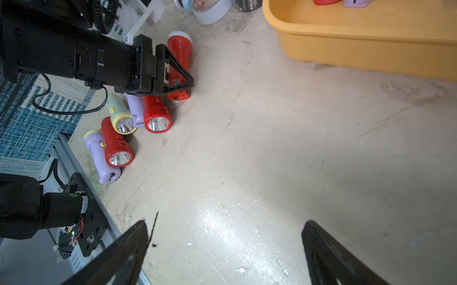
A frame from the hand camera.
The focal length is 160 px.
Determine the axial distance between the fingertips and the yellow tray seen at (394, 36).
It's 0.091 m.
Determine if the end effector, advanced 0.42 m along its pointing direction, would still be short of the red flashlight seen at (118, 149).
no
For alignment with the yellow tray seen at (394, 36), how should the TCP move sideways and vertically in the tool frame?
You'd go 0.136 m to the right and 0.101 m up.
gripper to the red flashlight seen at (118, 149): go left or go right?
Looks like left.
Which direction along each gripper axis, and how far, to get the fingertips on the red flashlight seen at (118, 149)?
The fingertips will meet the red flashlight seen at (118, 149) after a gripper-frame move of 0.208 m to the left, 0.063 m down and 0.203 m forward.
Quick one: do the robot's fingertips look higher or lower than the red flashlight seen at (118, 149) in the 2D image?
In the 2D image, the robot's fingertips appear lower than the red flashlight seen at (118, 149).
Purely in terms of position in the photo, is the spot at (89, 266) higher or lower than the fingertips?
In the photo, the spot at (89, 266) appears lower than the fingertips.
